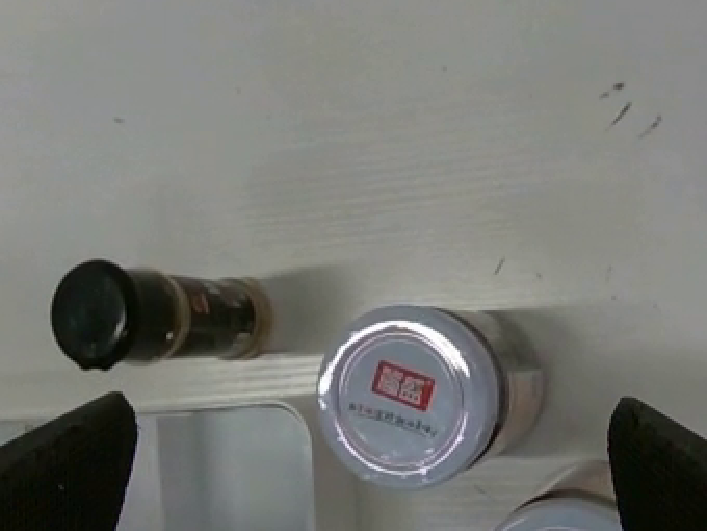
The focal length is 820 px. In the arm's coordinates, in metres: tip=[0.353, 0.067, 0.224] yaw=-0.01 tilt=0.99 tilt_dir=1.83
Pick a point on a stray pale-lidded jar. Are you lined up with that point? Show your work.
Stray pale-lidded jar: pixel (427, 388)
Going straight down, the gripper lands at: (576, 387)
Error right in the picture ≈ -0.030 m
Error up in the picture ≈ 0.001 m
Picture right, in the arm's axes = (cos(yaw), sin(yaw)) = (cos(-0.01), sin(-0.01)) = (1.000, -0.010)
Picture up, in the arm's axes = (-sin(yaw), cos(yaw)) = (0.010, 1.000)
Move = error right × picture right + error up × picture up = -0.030 × (1.000, -0.010) + 0.001 × (0.010, 1.000) = (-0.030, 0.001) m
Target = tip + move = (0.353, 0.067) + (-0.030, 0.001) = (0.323, 0.068) m
Length of the move = √((-0.030)² + 0.001²) = 0.030 m
Lined up (within 0.02 m)? 0.030 ≥ 0.02, so no
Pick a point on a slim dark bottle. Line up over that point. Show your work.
Slim dark bottle: pixel (113, 313)
Going straight down, the gripper lands at: (576, 387)
Error right in the picture ≈ -0.148 m
Error up in the picture ≈ 0.027 m
Picture right, in the arm's axes = (cos(yaw), sin(yaw)) = (cos(-0.01), sin(-0.01)) = (1.000, -0.010)
Picture up, in the arm's axes = (-sin(yaw), cos(yaw)) = (0.010, 1.000)
Move = error right × picture right + error up × picture up = -0.148 × (1.000, -0.010) + 0.027 × (0.010, 1.000) = (-0.148, 0.028) m
Target = tip + move = (0.353, 0.067) + (-0.148, 0.028) = (0.205, 0.095) m
Length of the move = √((-0.148)² + 0.028²) = 0.151 m
Lined up before the move (within 0.02 m)? 0.151 ≥ 0.02, so no
